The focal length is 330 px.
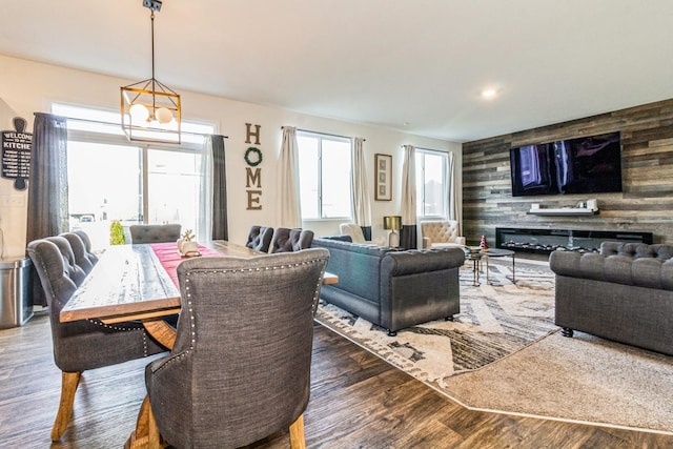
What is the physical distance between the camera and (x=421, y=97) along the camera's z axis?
502 centimetres

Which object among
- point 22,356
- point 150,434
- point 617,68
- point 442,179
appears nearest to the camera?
point 150,434

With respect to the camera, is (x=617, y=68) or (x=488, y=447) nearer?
(x=488, y=447)

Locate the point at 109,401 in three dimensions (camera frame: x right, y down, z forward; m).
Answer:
(-1.37, 1.07, 1.96)

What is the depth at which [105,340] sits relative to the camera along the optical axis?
167cm

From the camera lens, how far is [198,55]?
3615 mm

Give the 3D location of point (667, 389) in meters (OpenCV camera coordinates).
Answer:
(2.04, 1.02, 2.00)

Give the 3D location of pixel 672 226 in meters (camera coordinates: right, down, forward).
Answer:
(5.40, 0.03, 5.23)

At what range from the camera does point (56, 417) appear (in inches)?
65.5

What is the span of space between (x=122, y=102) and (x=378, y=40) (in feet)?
7.98

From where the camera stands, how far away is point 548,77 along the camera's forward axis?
168 inches

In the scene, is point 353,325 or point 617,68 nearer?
point 353,325

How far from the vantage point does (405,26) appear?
310cm

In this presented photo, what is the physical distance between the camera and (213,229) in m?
4.76

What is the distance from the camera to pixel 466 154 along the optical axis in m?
8.37

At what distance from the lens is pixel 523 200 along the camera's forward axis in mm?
7164

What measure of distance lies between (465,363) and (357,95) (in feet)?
13.0

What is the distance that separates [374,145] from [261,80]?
3050 mm

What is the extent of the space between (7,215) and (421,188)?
708 centimetres

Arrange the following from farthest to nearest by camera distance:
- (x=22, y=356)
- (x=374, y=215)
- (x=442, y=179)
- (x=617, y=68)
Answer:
1. (x=442, y=179)
2. (x=374, y=215)
3. (x=617, y=68)
4. (x=22, y=356)

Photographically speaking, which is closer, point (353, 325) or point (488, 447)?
point (488, 447)

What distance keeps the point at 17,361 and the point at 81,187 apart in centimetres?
239

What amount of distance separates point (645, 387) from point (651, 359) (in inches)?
21.5
